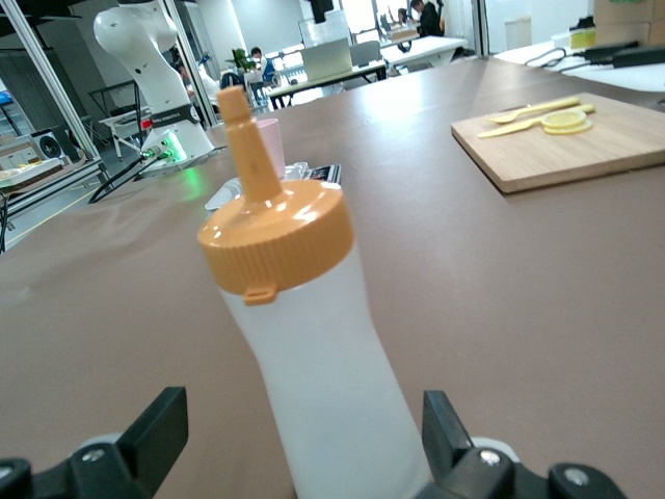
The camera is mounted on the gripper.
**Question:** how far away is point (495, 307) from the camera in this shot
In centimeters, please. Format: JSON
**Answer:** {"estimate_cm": 30.0}

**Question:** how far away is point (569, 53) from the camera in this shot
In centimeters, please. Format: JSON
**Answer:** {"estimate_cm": 118.6}

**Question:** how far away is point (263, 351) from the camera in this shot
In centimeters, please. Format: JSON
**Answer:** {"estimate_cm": 14.1}

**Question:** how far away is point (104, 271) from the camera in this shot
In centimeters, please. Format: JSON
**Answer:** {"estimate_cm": 56.2}

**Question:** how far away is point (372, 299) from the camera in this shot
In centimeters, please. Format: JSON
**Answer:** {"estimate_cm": 34.7}

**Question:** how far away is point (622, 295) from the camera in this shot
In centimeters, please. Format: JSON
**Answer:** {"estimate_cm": 27.7}

